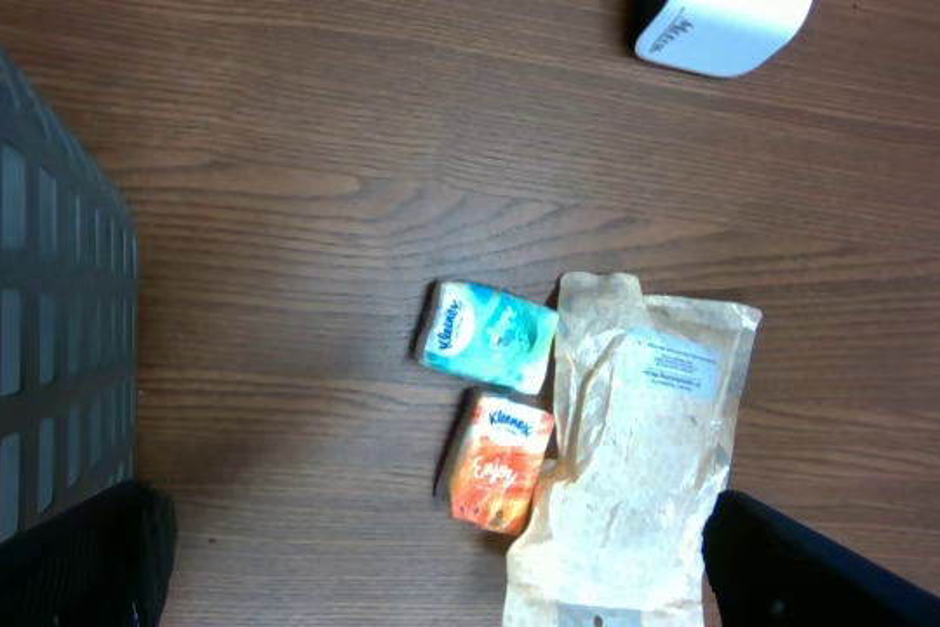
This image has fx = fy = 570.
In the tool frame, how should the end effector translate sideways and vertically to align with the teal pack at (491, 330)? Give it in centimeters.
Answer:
Right: 3.3 cm; down: 8.0 cm.
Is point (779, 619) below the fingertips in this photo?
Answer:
Yep.
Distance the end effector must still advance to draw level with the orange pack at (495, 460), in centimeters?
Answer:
19.0 cm.
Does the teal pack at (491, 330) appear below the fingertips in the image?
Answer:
Nope.
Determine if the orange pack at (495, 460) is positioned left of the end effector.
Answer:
Nope.
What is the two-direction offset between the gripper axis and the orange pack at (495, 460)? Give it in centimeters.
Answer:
Right: 3.5 cm; down: 15.1 cm.
